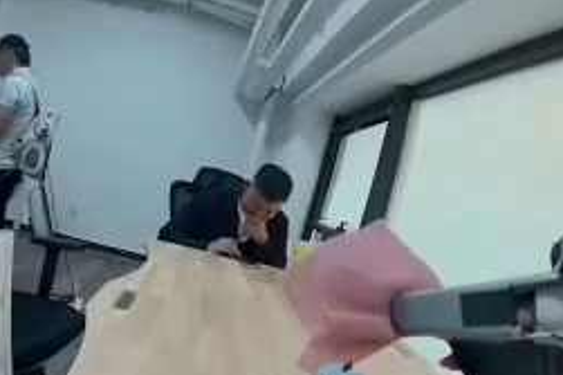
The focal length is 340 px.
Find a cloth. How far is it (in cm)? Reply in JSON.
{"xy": [344, 288], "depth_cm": 23.5}
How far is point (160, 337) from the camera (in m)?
0.570
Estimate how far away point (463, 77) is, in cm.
120.5
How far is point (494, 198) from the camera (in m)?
1.038
